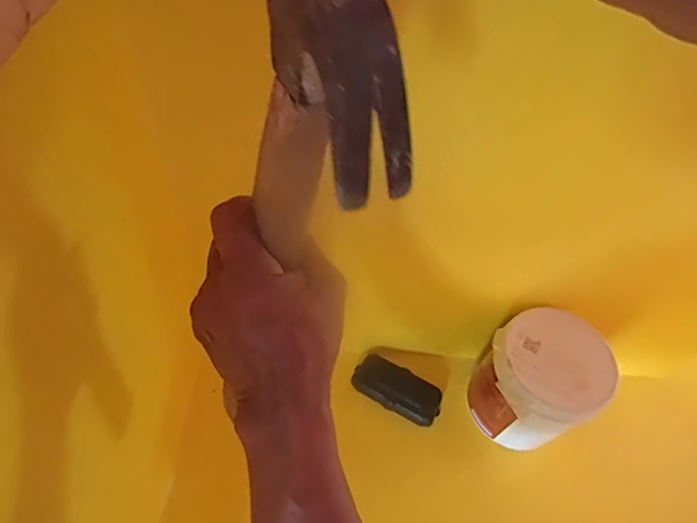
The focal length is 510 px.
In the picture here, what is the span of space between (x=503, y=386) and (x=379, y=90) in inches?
16.68

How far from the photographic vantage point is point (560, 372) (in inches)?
20.36

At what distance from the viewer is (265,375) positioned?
270 mm

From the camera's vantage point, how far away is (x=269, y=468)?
0.280 meters

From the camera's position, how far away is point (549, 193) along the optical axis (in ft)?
1.493

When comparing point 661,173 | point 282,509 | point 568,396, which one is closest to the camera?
point 282,509

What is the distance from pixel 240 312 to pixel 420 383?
1.369ft

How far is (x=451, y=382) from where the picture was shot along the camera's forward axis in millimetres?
657

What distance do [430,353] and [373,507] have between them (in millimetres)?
197

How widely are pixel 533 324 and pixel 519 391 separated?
0.253 ft

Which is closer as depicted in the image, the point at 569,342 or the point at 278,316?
the point at 278,316

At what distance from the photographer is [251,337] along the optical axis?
0.260 meters

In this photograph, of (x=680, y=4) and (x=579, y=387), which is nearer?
(x=680, y=4)

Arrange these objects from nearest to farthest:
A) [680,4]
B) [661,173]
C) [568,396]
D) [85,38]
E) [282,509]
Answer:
[680,4], [282,509], [85,38], [661,173], [568,396]

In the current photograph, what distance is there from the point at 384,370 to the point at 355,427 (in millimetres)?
77

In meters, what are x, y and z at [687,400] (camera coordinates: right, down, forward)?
(0.424, 0.174, 0.663)

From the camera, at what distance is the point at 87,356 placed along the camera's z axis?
1.130ft

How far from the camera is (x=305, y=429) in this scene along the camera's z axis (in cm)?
28.1

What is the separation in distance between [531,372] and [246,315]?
35.5 centimetres

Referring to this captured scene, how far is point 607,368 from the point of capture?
0.523m

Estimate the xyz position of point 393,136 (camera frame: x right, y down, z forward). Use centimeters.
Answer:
(1.5, -4.3, 17.5)

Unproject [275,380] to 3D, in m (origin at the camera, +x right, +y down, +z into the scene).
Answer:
(-0.040, 0.064, 0.272)

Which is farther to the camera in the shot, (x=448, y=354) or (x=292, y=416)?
(x=448, y=354)
